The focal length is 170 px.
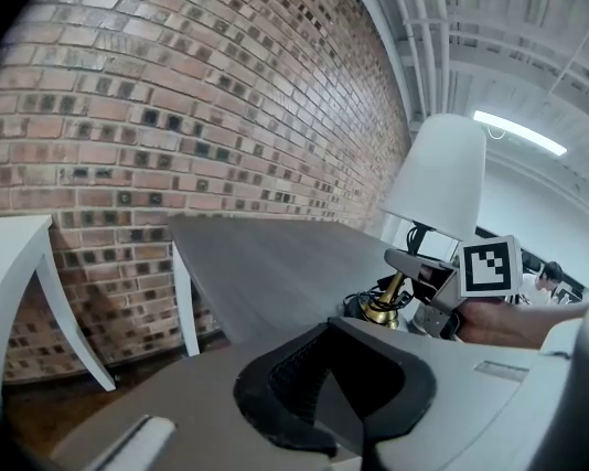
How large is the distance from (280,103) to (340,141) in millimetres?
523

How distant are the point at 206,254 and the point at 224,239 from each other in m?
0.10

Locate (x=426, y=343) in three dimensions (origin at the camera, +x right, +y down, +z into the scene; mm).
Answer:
(66, 57, 61)

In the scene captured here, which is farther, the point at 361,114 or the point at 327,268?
the point at 361,114

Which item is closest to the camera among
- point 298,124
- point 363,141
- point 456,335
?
point 456,335

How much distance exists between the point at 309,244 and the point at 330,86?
33.85 inches

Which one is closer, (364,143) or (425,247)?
(364,143)

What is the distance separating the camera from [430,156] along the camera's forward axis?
16.5 cm

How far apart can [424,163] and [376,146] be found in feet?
5.04

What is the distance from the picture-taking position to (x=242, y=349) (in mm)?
78

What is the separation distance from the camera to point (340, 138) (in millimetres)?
959

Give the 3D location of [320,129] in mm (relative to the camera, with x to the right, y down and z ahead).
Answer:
(128, -585, 817)

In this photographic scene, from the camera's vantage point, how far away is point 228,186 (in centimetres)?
63.1

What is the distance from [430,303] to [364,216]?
6.003 feet

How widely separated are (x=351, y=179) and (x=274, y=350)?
4.558 ft

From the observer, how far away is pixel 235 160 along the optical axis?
0.60 metres

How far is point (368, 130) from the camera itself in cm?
116.0

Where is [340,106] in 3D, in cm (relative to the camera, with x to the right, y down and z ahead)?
(25.1, -78.4, 82.6)

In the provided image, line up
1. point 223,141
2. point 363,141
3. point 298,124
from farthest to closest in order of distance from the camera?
1. point 363,141
2. point 298,124
3. point 223,141

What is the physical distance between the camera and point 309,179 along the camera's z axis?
0.93m

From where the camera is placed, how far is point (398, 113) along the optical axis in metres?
1.43

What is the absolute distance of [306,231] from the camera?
2.633 ft

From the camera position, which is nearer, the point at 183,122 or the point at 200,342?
the point at 183,122
